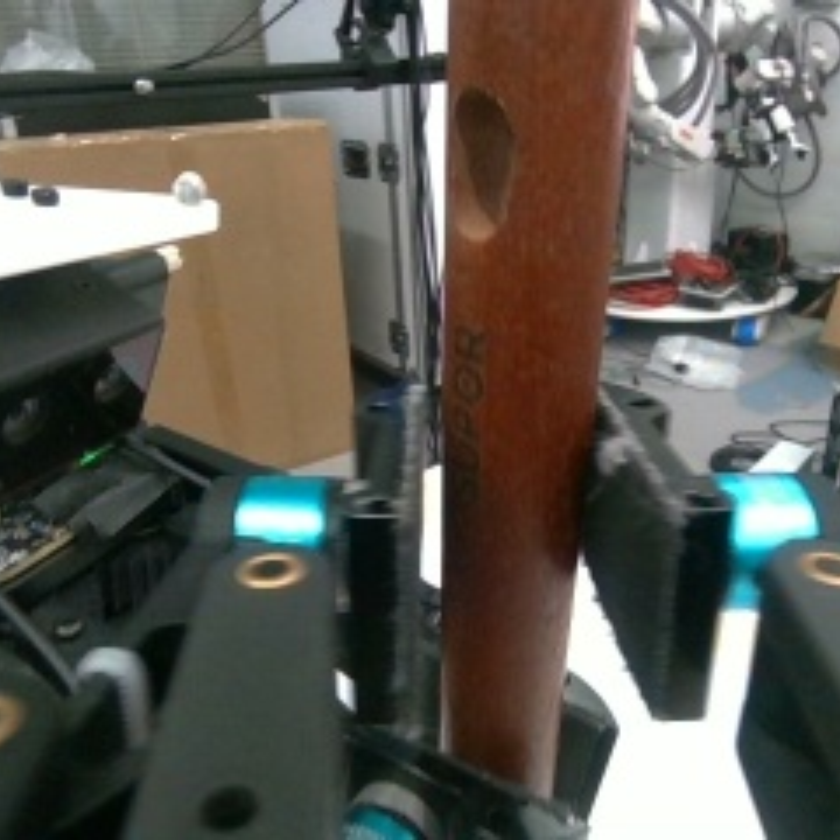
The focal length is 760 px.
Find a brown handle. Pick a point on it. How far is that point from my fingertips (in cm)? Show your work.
Where the fingertips would meet: pixel (485, 462), depth ≈ 11.2 cm
Brown handle: pixel (540, 54), depth ≈ 7.0 cm
Ahead = object depth − fingertip depth = 7.0 − 11.2 = -4.2 cm
Right of the fingertips ≈ 0.2 cm
Down from the fingertips ≈ -4.0 cm
Total distance = √(ahead² + right² + down²) = √((-4.2)² + 0.2² + (-4.0)²) = 5.8 cm
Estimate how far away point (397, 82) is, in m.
1.197
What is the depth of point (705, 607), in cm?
7.3
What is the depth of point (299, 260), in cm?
187.7
